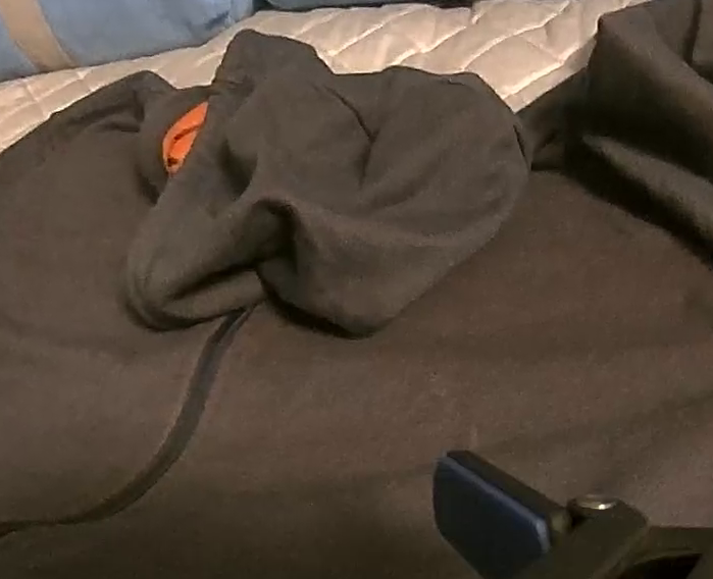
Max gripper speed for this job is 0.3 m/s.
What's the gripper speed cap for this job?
The gripper speed cap is 0.3 m/s.
How far into the scene is the spot at (377, 355), counting from the camera?
30.1 centimetres.
How far is the dark grey hoodie at pixel (408, 339) from where the picture was taken?
30.3 centimetres.
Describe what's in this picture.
A dark hooded garment is spread out on a quilted surface, with part of a gripper showing at the lower right.
Checking: how far is the spot at (22, 441) from my camera right now?
30.2 centimetres.
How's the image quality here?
It's dim and a bit soft, with fine detail smeared.
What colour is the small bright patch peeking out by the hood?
orange
